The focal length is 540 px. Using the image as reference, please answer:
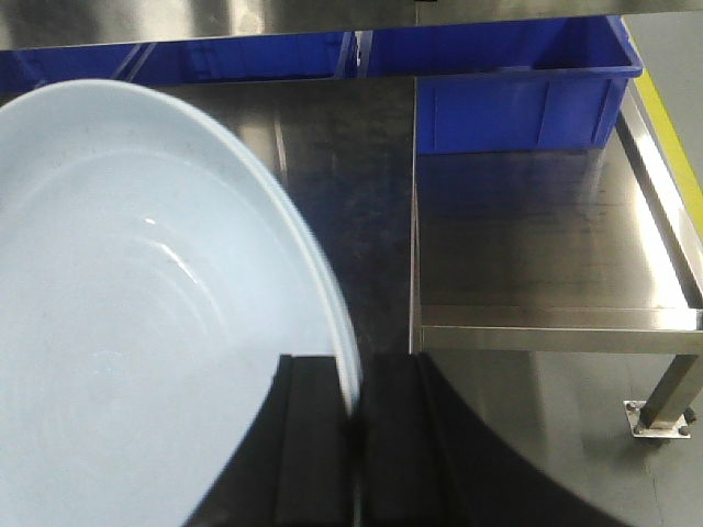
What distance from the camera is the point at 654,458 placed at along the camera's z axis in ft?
3.106

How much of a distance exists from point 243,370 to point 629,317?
27.55 inches

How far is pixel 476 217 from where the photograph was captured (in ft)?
2.985

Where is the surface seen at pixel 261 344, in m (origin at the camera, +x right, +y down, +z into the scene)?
(-0.026, 0.029, 0.161)

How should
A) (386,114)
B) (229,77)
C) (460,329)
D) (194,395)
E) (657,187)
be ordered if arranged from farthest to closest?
(229,77), (657,187), (460,329), (386,114), (194,395)

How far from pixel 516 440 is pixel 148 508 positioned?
0.952 m

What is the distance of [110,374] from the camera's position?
0.592 ft

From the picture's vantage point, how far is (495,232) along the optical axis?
88.1 cm

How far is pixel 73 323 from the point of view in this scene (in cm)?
18.6

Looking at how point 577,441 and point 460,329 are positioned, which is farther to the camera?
point 577,441

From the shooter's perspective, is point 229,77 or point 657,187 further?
point 229,77

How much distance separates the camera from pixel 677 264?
2.603 feet

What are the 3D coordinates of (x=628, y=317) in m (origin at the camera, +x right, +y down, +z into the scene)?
(0.371, 0.097, 0.732)

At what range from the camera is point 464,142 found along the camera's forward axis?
1024 millimetres

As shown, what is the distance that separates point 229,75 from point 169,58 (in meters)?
0.123

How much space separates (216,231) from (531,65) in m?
1.266

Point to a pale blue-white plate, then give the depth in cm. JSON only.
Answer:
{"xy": [132, 296], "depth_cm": 17.9}

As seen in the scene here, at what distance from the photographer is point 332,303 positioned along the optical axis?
0.110m
